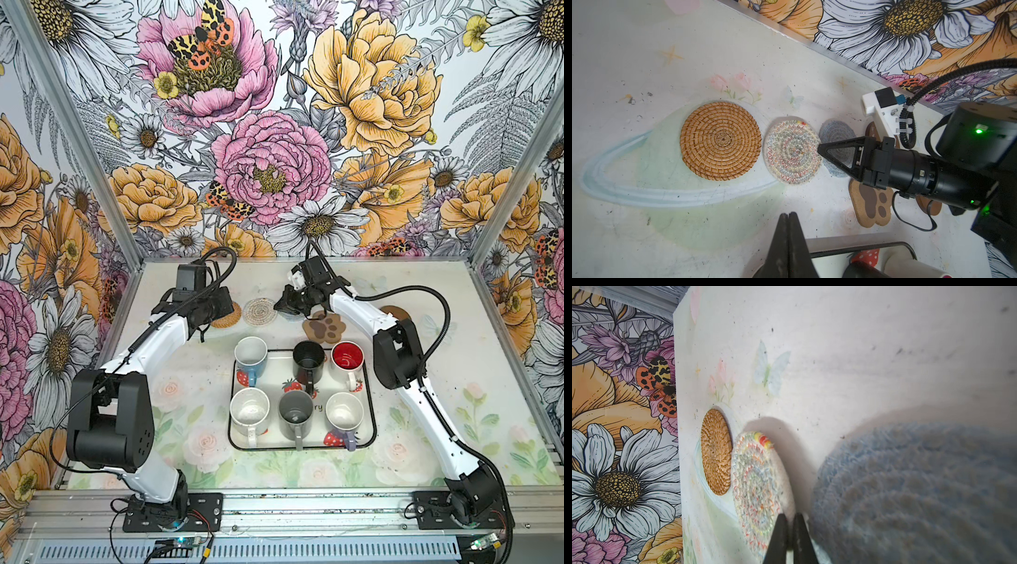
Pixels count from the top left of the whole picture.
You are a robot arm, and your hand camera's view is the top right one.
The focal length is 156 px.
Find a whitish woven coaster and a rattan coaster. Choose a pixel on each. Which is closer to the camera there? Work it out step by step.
Whitish woven coaster: at (792, 152), depth ≈ 26.4 cm
Rattan coaster: at (720, 140), depth ≈ 22.1 cm
Comparison: 22.1 < 26.4
Closer: rattan coaster
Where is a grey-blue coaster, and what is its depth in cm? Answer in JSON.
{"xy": [835, 131], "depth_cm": 32.2}
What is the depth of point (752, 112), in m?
0.257
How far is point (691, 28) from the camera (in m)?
0.245
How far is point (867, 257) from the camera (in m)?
0.284
